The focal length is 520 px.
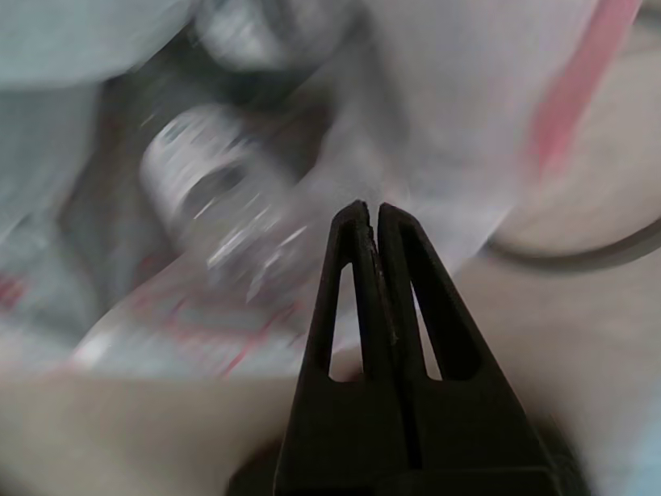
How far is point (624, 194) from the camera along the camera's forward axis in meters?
0.489

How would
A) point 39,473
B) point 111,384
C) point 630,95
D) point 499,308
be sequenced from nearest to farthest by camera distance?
point 630,95 → point 499,308 → point 111,384 → point 39,473

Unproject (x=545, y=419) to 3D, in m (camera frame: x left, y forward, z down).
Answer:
(-0.276, 0.667, 0.220)

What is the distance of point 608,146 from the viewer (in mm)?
463

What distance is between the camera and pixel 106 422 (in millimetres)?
747

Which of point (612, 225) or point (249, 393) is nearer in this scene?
point (612, 225)

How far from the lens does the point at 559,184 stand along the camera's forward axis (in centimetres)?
48.8

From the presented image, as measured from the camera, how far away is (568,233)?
517 mm

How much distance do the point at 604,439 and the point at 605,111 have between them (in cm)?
46.6

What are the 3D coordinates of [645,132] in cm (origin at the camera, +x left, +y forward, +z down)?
(-27.8, 45.4, -10.2)

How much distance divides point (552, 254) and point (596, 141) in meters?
0.124

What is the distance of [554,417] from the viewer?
0.672 metres

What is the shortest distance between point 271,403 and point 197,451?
169 millimetres

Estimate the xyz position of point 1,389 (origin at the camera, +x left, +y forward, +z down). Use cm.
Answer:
(45.7, 71.9, 19.6)

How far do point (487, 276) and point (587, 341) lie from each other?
0.158 metres

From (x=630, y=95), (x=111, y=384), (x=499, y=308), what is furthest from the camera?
(x=111, y=384)

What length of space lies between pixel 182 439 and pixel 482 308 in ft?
1.552

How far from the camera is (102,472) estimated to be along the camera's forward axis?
2.692ft

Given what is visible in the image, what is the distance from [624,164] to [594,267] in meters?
0.117

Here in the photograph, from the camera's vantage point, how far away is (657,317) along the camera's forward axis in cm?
57.0

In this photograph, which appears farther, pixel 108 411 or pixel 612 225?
pixel 108 411

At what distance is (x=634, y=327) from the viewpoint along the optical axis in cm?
58.0

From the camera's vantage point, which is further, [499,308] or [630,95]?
[499,308]
